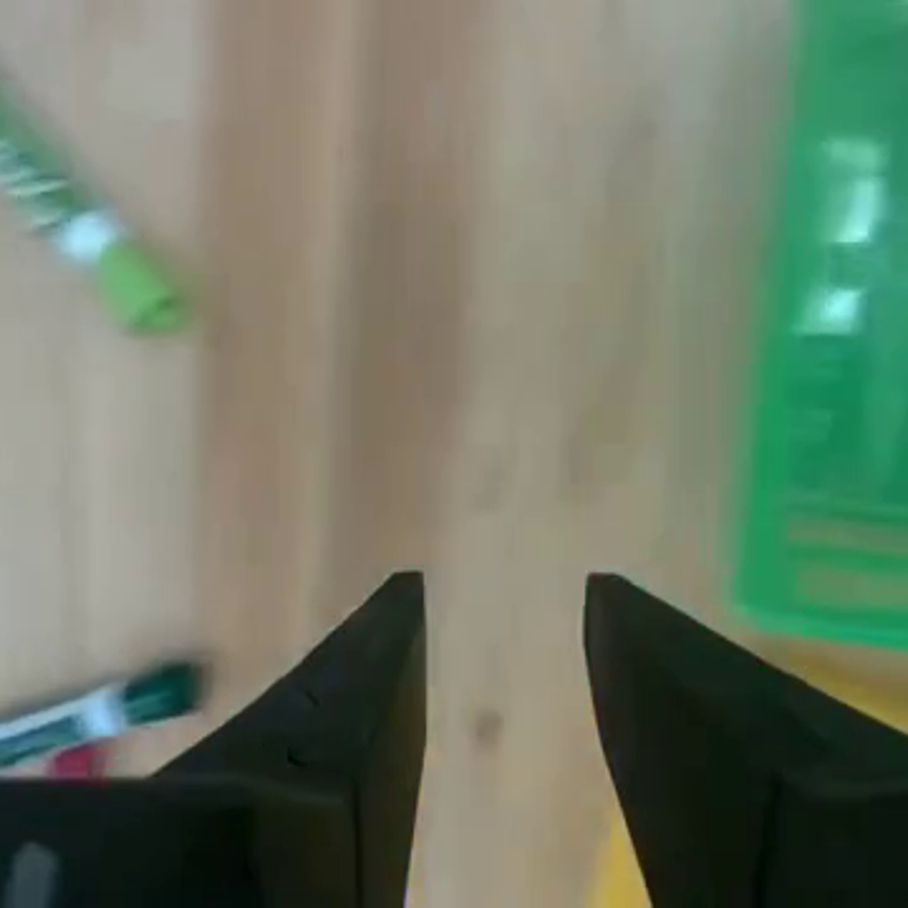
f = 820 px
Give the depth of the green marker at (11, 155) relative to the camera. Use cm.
roughly 24 cm
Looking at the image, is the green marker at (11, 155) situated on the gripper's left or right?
left
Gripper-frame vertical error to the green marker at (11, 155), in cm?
up by 6 cm
